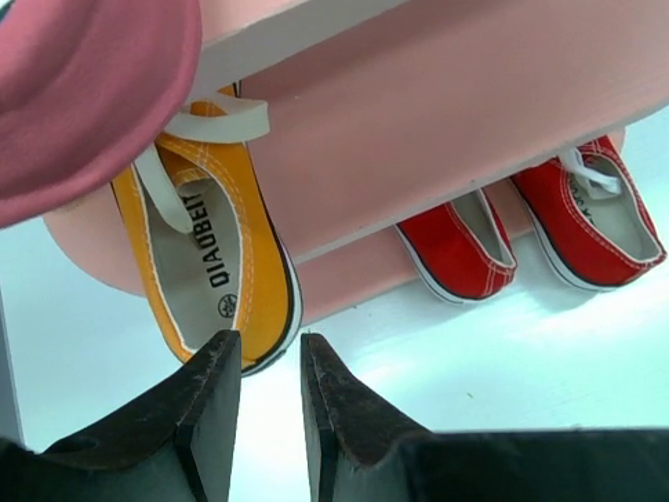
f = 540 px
(1) Should I advise someone starting from the sneaker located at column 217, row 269 to search to the right in the image for the shoe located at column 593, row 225?
Solution: yes
(2) A box must be placed so both the shoe and the sneaker are to its right in the image. Which one should it sit just beside, the shoe or the sneaker?
Solution: the sneaker
